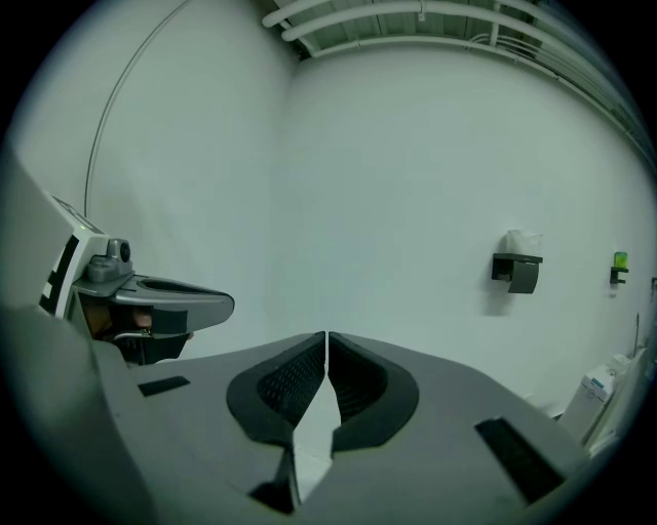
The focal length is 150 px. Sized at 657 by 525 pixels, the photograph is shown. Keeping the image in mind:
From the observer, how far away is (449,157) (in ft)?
1.51

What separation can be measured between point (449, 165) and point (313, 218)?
61.4 cm

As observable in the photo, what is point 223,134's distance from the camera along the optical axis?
0.46 meters

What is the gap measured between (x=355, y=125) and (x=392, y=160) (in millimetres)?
268

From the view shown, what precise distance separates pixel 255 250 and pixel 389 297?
25.32 inches

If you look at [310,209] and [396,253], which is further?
[310,209]

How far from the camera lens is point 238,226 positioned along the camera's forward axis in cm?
61.6

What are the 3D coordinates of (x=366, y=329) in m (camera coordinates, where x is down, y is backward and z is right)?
(0.296, -0.612, 0.161)

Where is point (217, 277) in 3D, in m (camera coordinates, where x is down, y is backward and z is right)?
(0.071, -0.533, -0.439)

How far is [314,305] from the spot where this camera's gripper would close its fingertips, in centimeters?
61.5

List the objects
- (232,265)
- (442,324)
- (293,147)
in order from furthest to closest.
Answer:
(293,147) > (232,265) > (442,324)

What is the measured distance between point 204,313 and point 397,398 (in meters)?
0.13

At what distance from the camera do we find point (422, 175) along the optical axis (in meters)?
0.51

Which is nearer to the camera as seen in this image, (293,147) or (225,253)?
(225,253)

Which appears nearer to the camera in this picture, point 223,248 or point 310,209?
point 223,248

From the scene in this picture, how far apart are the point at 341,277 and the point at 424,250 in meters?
0.34

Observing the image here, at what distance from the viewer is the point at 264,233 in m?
0.76

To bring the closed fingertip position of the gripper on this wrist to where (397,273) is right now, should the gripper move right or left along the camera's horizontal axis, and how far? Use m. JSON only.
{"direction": "right", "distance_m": 0.271}

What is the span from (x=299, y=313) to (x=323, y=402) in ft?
1.38

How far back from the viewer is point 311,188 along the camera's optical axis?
2.258 feet

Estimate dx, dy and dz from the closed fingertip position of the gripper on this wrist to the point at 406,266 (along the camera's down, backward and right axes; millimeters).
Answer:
(-28, -444, 298)

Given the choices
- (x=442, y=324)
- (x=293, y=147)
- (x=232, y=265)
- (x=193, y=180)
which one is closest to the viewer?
(x=193, y=180)

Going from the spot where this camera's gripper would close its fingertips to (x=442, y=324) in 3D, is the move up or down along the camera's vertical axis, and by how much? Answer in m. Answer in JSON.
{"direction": "down", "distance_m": 0.199}

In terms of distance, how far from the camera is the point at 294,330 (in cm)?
74.7

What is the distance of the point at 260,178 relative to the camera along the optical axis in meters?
0.69

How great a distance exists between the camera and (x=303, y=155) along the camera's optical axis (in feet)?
2.30

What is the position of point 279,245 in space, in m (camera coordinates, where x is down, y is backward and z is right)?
(-0.070, -0.763, -0.248)
